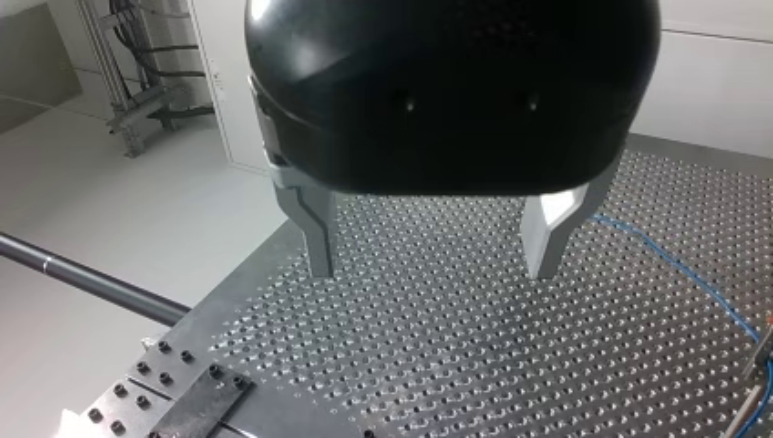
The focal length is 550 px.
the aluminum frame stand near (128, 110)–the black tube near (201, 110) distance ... 0.282 m
